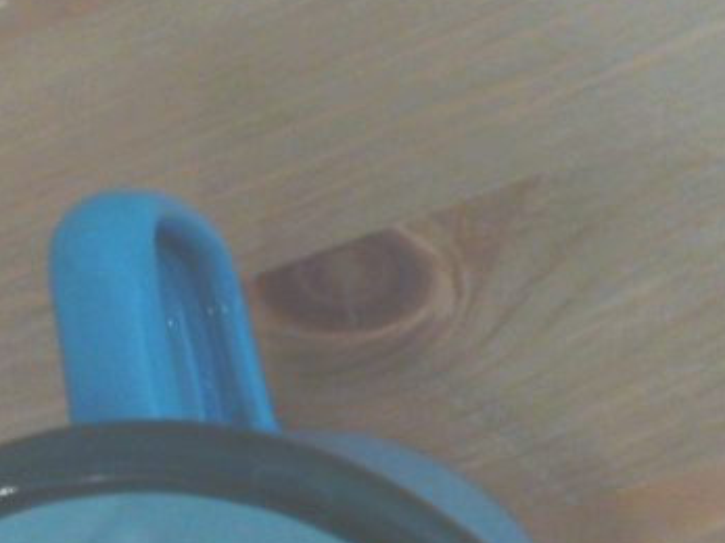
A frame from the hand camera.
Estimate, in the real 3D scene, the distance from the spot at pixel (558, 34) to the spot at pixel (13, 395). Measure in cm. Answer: 9.7 centimetres.
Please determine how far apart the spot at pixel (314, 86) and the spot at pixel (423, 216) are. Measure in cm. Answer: 2.5 centimetres.
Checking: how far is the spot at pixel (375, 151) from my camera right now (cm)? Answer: 18.5 centimetres.
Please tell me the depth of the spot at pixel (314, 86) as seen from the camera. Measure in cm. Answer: 18.7 centimetres.
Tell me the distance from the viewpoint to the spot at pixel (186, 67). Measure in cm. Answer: 19.0 centimetres.
